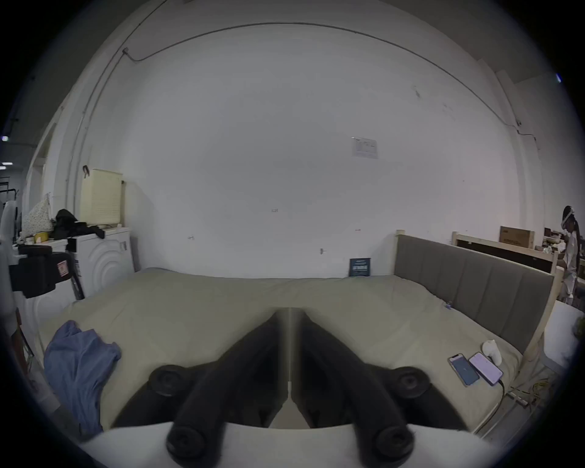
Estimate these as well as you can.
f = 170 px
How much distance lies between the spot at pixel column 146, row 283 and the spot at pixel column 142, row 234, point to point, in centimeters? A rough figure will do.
Roughly 50 centimeters.
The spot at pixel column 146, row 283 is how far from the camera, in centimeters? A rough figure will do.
Roughly 83 centimeters.
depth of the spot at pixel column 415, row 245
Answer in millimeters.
Roughly 866 millimeters.
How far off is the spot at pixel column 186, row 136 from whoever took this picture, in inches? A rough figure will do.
Roughly 41 inches.
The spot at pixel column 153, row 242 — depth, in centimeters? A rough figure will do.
Roughly 110 centimeters.
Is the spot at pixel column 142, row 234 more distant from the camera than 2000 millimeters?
No.
